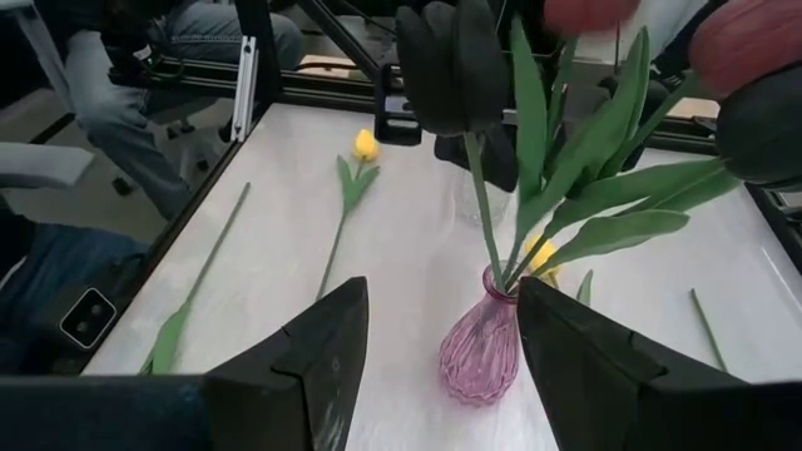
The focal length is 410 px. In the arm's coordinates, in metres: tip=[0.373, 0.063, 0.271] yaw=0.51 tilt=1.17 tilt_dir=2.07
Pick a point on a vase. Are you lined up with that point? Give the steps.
Vase: at (479, 351)
Going straight down, the gripper lands: below the image
Error right in the image ≈ 0.051 m
Error up in the image ≈ 0.092 m
Image right, in the arm's axes = (cos(yaw), sin(yaw)) = (cos(0.51), sin(0.51)) = (0.873, 0.488)
Image up, in the arm's axes = (-sin(yaw), cos(yaw)) = (-0.488, 0.873)
Move = error right · image right + error up · image up = 0.051 · (0.873, 0.488) + 0.092 · (-0.488, 0.873) = (0.000, 0.105) m
New position = tip + move = (0.373, 0.063) + (0.000, 0.105) = (0.373, 0.168) m
Distance to move = √(0.000² + 0.105²) = 0.105 m
Lined up (within 0.02 m)? 0.105 ≥ 0.02, so no
